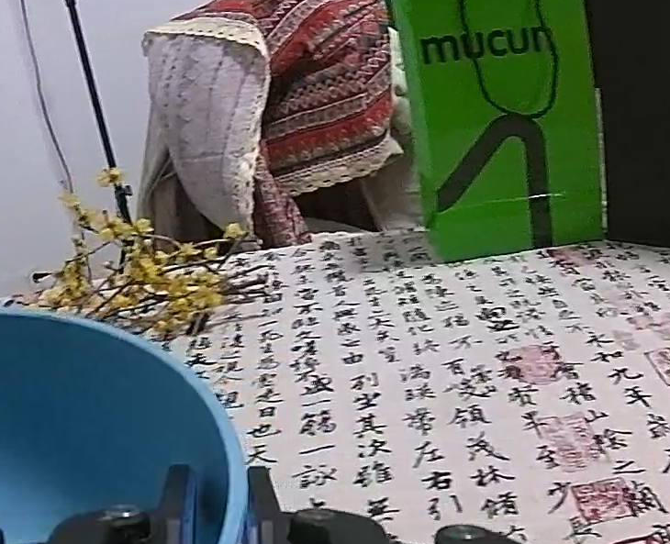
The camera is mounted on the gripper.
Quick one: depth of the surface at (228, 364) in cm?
About 52.5 cm from the camera.
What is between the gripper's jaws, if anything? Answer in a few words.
The rim of a blue container
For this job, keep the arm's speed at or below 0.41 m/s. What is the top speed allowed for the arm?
The arm's top allowed speed is 0.41 m/s.
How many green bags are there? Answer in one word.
One
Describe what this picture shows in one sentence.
A robot gripper is at the rim of a round blue container over a table covered in a white cloth with Chinese calligraphy, with yellow-flowered twigs, a green bag and a patterned red and white fabric behind.
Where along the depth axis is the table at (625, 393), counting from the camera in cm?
Roughly 41.1 cm.
